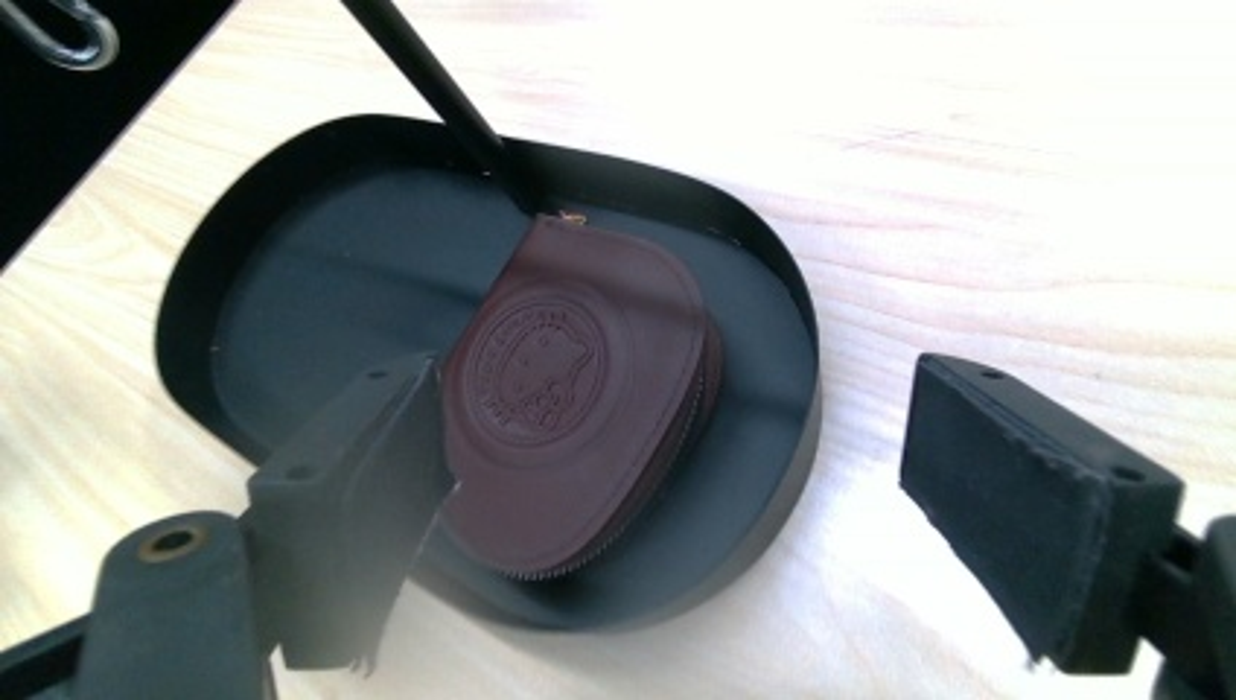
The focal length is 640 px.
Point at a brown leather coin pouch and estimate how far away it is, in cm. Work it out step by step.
Position in the image: (575, 395)
Endpoints: (472, 553), (663, 250)
Apparent size = sqrt((663 - 472)**2 + (553 - 250)**2) = 358 px
Actual size ~ 10.6 cm
Depth = focal length * actual size / apparent size = 640 * 10.6 / 358 = 18.9 cm
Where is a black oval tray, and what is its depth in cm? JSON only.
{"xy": [275, 307], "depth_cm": 30.0}
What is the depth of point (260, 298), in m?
0.31
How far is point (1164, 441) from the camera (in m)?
0.16
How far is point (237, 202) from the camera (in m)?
0.31
